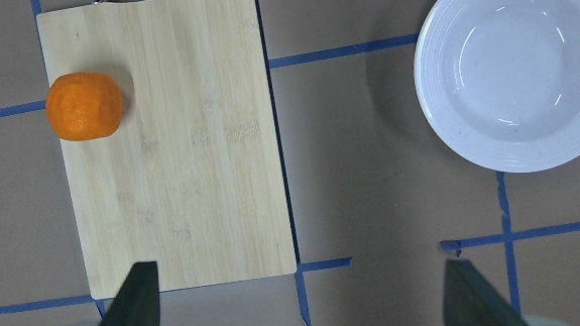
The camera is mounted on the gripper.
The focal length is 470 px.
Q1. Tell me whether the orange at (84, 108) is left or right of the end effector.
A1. left

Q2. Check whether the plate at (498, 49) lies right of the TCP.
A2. Yes.

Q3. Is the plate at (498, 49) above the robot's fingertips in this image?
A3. Yes.

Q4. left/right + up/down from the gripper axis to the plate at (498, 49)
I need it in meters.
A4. right by 0.240 / up by 0.077

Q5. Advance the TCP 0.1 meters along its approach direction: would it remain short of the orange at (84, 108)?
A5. Yes.

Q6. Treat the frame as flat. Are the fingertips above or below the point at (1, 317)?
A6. Above.

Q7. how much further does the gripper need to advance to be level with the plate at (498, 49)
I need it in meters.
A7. 0.354

